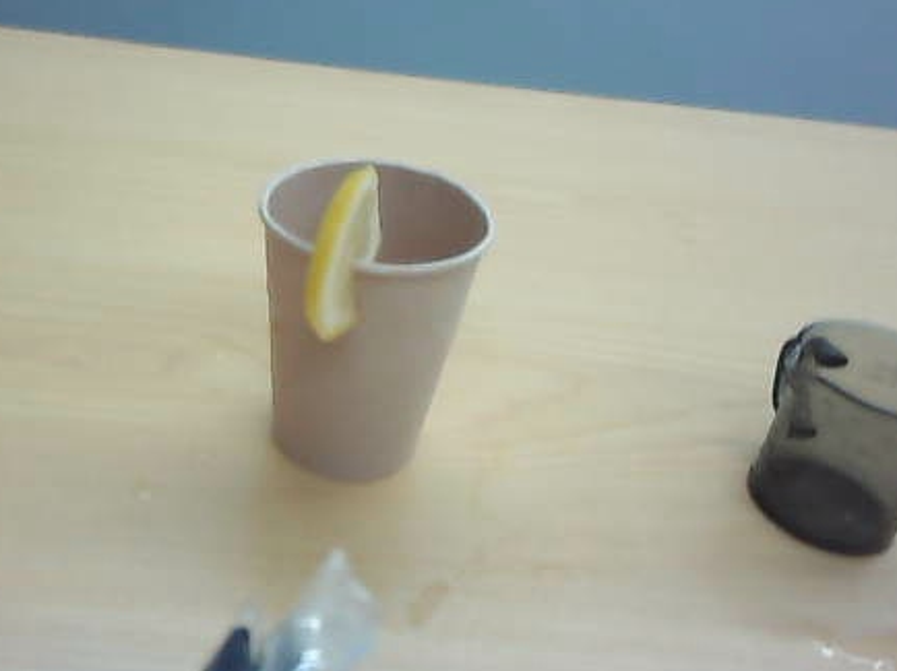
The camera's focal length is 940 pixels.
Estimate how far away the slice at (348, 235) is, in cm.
25.3
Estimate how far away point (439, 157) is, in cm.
57.2
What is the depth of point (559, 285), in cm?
45.4
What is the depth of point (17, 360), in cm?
35.5
